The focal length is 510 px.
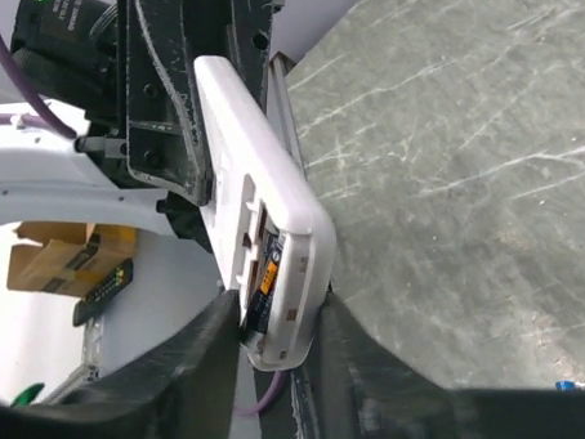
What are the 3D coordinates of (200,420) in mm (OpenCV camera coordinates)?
(-16, 34, 84)

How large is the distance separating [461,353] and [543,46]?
25.2 centimetres

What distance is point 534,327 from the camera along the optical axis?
1.096 ft

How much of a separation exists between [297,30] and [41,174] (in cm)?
41.7

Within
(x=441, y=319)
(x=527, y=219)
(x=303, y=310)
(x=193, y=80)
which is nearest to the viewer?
(x=303, y=310)

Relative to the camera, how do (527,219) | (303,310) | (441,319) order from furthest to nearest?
(441,319)
(527,219)
(303,310)

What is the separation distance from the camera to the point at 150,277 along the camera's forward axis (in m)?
0.793

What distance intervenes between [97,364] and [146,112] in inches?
28.16

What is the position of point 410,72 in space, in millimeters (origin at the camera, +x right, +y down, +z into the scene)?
(119, -148, 515)

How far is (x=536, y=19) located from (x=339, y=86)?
0.229 meters

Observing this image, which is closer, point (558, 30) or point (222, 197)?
point (222, 197)

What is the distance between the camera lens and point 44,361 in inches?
71.43

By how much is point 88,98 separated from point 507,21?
353 mm

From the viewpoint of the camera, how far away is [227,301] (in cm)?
13.1

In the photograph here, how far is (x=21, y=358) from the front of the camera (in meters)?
1.925

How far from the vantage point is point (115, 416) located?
55mm

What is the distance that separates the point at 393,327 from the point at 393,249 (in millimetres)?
71

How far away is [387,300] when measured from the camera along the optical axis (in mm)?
435

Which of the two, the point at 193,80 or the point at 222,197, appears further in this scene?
the point at 193,80

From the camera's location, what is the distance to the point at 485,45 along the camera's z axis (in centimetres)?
45.3

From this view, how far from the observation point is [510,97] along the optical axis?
1.355 feet

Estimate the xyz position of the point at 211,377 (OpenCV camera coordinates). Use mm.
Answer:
(-16, 31, 97)

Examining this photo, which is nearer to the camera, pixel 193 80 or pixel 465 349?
pixel 193 80
